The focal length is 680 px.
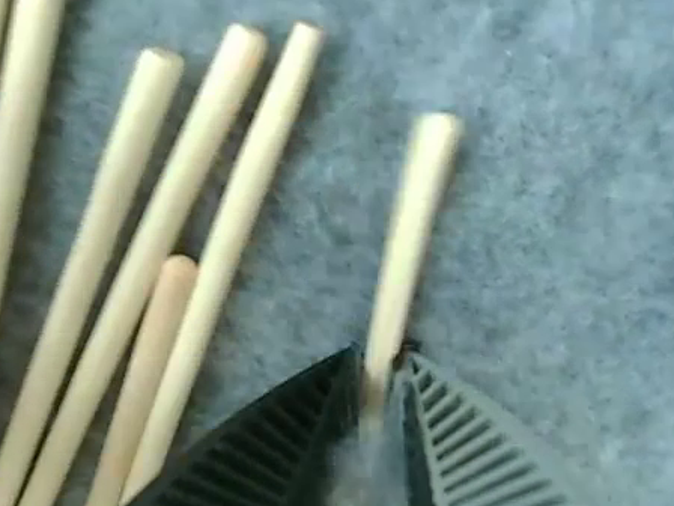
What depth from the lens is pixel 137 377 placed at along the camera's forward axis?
4.90 inches

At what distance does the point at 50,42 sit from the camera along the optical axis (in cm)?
9.9

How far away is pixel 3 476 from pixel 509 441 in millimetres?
99

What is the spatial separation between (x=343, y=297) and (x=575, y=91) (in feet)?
0.164

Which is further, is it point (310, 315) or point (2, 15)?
point (310, 315)

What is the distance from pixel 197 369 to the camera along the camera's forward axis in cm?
12.4

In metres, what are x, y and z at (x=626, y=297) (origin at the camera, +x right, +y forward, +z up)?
(0.049, 0.113, -0.008)

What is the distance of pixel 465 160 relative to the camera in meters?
0.105

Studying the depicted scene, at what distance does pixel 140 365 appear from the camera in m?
0.123

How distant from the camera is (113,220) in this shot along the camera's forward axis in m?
0.110

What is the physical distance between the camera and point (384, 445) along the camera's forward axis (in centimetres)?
12.4

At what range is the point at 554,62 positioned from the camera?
3.83 inches

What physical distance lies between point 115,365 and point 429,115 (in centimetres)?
7.2

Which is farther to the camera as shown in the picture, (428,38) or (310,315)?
(310,315)

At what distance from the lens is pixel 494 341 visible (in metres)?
0.119

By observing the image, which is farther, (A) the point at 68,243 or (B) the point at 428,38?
(A) the point at 68,243

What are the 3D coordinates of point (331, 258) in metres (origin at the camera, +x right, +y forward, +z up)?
(-0.001, 0.114, -0.001)

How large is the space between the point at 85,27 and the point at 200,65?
0.017 metres

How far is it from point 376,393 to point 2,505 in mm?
80

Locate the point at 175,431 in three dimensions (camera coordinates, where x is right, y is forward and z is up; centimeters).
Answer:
(-3.1, 13.3, -3.4)

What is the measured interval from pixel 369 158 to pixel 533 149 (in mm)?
25
